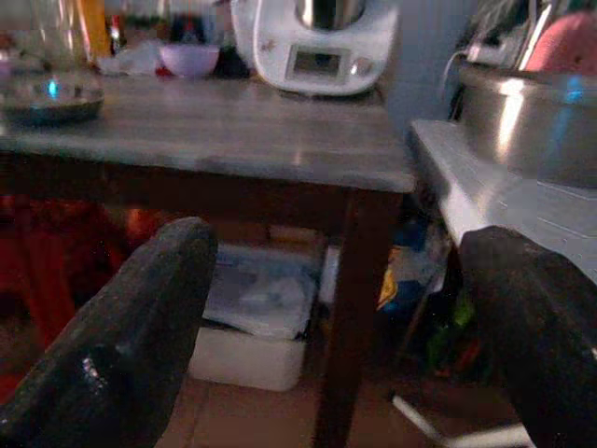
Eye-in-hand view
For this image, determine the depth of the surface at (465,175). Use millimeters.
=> The depth is 435 millimeters.
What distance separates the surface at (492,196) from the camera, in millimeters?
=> 386 millimeters, roughly.
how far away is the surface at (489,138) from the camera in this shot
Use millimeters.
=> 469 millimeters.
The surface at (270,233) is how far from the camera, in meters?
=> Roughly 1.105 meters.
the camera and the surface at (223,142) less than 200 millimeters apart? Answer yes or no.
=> no
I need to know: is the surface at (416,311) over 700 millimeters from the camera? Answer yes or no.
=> yes
